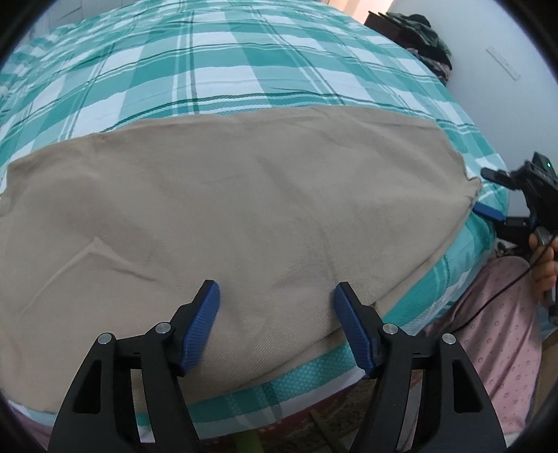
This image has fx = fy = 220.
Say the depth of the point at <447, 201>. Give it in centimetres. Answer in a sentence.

Its depth is about 18.0cm.

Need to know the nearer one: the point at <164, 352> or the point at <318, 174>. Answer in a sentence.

It's the point at <164, 352>.

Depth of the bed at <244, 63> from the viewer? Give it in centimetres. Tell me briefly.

Maybe 23.4cm.

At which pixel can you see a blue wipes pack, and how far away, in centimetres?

I can't answer that: there isn't a blue wipes pack in the photo.

